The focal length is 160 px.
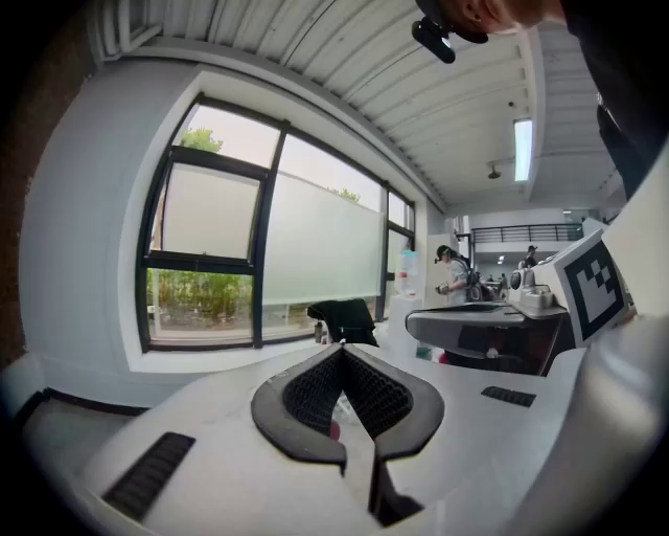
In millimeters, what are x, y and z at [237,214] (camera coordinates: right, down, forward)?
(-827, -430, 1132)

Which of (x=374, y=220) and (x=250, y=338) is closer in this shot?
(x=250, y=338)

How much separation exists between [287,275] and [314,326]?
0.61 metres

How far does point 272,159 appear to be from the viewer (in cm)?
117.3

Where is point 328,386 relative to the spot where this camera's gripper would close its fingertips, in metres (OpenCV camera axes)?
(-0.015, 0.022, -0.025)

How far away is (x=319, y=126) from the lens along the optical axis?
126.4 cm

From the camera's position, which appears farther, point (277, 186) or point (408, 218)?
point (408, 218)

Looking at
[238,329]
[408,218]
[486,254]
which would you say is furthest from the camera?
[486,254]

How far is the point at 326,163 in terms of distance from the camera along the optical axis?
1.59 meters

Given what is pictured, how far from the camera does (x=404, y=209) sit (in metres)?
2.63

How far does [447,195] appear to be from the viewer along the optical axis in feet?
8.86

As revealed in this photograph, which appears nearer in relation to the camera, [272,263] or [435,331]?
[435,331]

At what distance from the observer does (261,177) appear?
1.16 meters

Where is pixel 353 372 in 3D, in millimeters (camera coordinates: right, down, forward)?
(9, 68, 91)

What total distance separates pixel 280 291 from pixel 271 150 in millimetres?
1301

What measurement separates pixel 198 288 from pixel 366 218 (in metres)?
1.92

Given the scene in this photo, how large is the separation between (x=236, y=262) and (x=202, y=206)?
1.742 feet

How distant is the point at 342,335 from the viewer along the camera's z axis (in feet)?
3.85

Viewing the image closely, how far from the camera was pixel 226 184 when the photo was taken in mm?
1048

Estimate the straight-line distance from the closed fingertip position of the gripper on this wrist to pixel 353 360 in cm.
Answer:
1.8

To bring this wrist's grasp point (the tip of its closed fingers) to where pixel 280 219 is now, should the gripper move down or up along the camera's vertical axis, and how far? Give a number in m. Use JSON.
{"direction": "up", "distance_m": 0.470}

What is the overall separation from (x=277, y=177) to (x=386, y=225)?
1.53 meters

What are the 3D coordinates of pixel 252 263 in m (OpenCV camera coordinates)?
(-0.672, -0.026, 1.140)

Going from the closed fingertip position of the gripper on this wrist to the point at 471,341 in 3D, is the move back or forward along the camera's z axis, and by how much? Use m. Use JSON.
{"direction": "back", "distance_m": 0.021}

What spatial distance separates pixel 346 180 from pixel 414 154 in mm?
1091

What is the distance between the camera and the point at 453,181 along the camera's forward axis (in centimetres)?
220.9

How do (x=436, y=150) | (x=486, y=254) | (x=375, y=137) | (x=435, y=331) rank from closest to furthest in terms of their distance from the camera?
(x=435, y=331)
(x=375, y=137)
(x=436, y=150)
(x=486, y=254)
